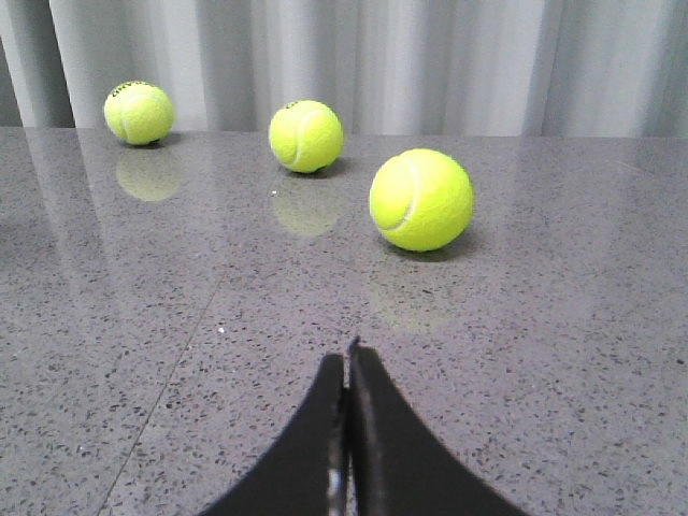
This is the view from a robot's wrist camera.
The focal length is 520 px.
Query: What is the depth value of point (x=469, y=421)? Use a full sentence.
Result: The camera is separated from point (x=469, y=421) by 20.7 cm.
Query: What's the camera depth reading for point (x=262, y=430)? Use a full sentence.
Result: Point (x=262, y=430) lies at roughly 20.3 cm from the camera.
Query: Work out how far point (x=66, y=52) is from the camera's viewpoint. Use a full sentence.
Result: Point (x=66, y=52) has a depth from the camera of 58.5 cm.
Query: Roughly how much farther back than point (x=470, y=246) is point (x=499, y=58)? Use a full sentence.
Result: The distance from the camera to point (x=499, y=58) exceeds that to point (x=470, y=246) by 24.4 cm.
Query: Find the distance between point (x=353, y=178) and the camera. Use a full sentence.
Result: The distance from the camera to point (x=353, y=178) comes out to 47.6 cm.
